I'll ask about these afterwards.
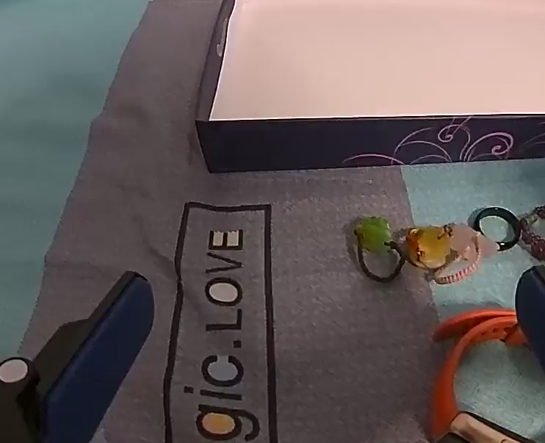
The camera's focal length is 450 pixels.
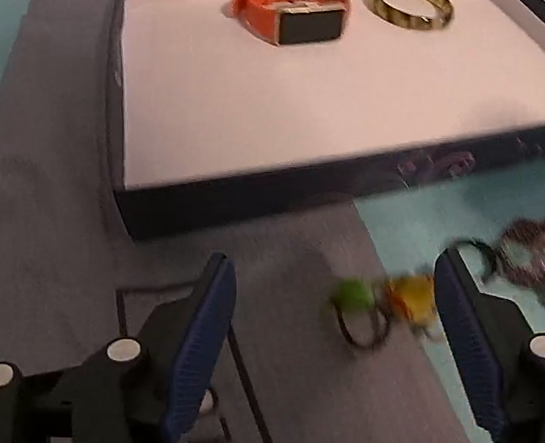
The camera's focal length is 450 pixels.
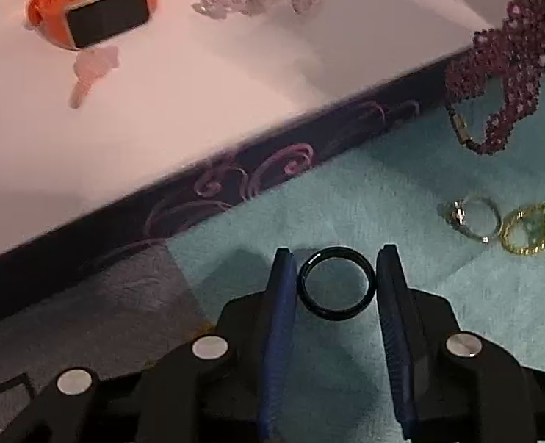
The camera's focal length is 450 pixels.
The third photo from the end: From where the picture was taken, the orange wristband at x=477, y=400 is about 14 cm away.
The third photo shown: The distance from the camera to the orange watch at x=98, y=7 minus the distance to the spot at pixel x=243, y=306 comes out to 8 cm.
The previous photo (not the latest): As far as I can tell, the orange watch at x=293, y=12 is 23 cm from the camera.
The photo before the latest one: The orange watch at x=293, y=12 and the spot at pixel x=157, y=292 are 17 cm apart.
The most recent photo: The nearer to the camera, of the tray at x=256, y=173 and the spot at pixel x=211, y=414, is the spot at pixel x=211, y=414.
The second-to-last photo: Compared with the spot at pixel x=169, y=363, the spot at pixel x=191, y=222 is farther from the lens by 9 cm.
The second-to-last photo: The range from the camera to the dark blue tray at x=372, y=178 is 18 cm.
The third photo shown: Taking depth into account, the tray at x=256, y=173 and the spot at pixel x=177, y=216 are 3 cm apart.
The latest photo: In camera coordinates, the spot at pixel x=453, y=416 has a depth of 7 cm.
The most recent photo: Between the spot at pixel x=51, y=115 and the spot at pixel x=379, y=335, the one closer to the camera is the spot at pixel x=379, y=335.
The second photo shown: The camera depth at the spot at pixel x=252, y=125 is 21 cm.
